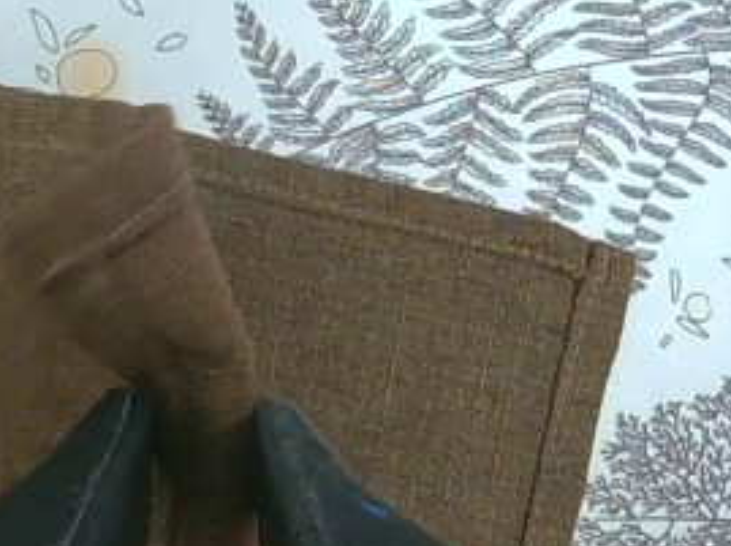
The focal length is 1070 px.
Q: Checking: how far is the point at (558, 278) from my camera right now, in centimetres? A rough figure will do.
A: Roughly 23 centimetres
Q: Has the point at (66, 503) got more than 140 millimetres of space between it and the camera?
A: No
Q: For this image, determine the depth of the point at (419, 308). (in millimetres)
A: Roughly 227 millimetres
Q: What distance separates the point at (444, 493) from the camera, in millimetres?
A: Roughly 224 millimetres
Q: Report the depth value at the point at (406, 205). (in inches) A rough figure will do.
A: Roughly 9 inches
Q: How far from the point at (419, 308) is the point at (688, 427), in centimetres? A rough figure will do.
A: Roughly 6 centimetres
